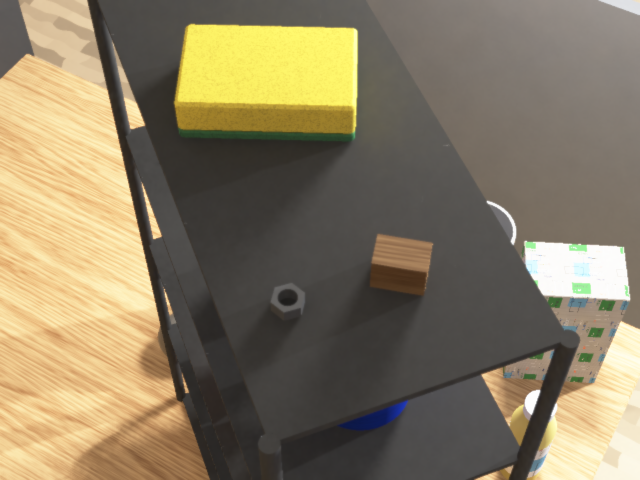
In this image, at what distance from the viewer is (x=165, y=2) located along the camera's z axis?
697mm

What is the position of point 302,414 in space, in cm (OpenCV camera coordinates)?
(-0.9, 8.5, 52.4)

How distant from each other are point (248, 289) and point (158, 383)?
0.646m

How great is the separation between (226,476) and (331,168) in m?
0.438

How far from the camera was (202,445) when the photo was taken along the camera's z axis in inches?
44.63

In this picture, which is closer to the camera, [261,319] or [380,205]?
[261,319]

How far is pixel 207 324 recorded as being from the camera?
2.364 feet

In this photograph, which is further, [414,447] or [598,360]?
[598,360]

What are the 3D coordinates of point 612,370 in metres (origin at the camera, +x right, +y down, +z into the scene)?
(0.325, 0.145, 1.194)

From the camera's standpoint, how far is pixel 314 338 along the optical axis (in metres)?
0.549

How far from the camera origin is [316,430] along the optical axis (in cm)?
52.3

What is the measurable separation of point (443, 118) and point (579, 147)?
208mm

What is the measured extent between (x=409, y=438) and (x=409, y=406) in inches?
0.88

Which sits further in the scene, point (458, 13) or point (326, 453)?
point (458, 13)

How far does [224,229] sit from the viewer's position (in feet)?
1.933

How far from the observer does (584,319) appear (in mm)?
1081

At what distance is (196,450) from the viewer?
3.728 feet
